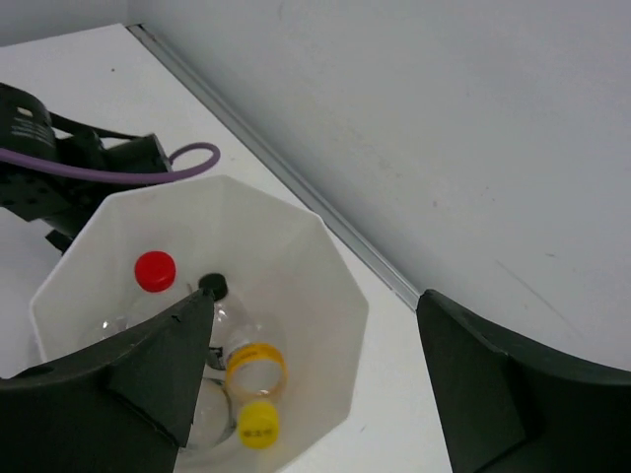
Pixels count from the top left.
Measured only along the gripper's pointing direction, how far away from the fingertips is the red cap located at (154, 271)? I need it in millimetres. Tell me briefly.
It's 103 millimeters.

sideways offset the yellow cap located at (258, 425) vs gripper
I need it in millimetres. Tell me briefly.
Approximately 45 millimeters to the left.

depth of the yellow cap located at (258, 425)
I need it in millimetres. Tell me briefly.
About 286 millimeters from the camera.

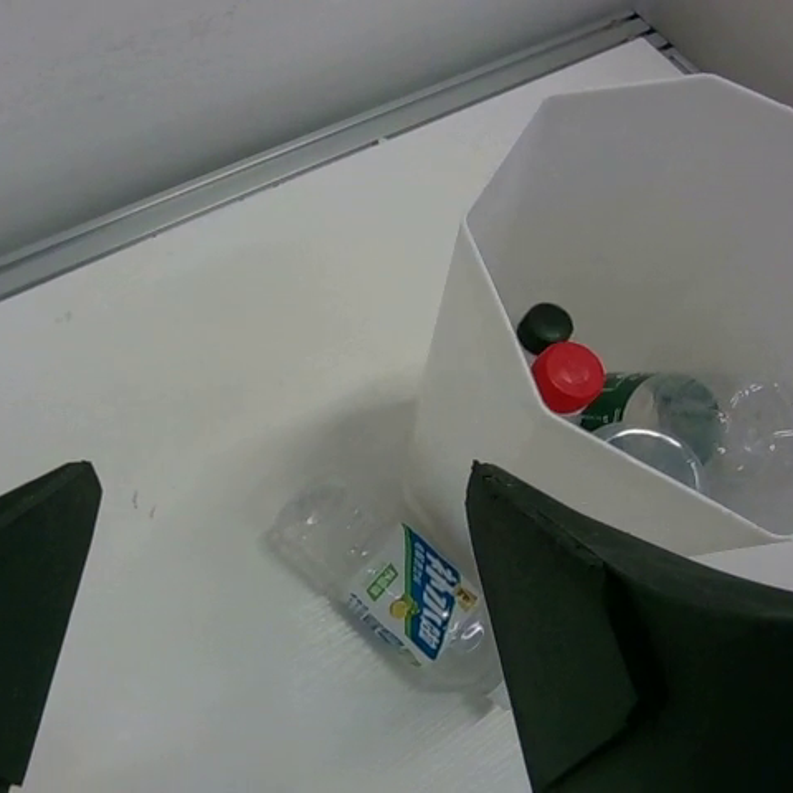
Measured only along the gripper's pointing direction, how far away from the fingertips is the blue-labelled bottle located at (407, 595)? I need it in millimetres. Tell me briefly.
It's 87 millimeters.

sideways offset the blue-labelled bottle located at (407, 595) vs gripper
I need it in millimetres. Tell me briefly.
Approximately 73 millimeters to the right.

